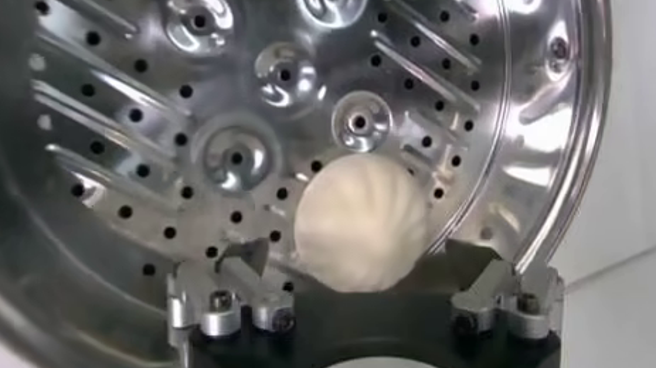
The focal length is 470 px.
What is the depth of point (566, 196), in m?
0.24
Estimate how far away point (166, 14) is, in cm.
23.0
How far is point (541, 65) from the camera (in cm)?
26.7
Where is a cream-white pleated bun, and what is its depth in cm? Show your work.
Location: (362, 230)
Endpoints: (295, 222), (425, 222)
Size in pixels = 425 - 295 = 130 px
Actual size ≈ 6.9 cm
Depth = focal length * actual size / size in pixels = 470 * 6.9 / 130 = 24.9 cm
